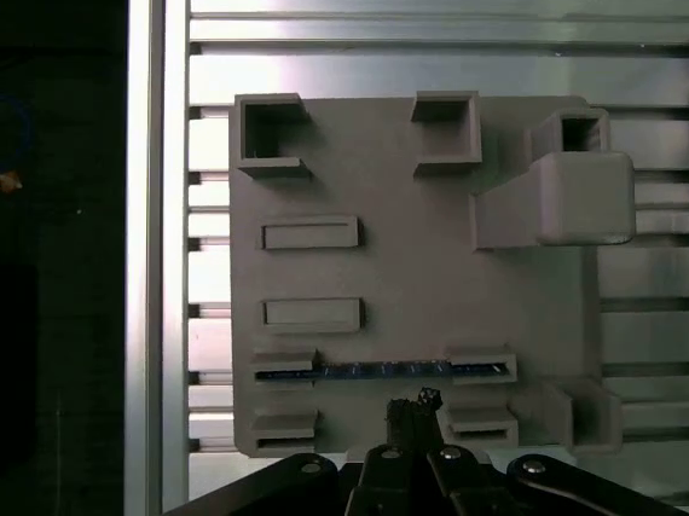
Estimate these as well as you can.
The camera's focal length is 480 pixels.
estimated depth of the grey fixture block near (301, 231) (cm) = 27.1
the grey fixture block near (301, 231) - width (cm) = 1.8
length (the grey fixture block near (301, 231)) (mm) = 55
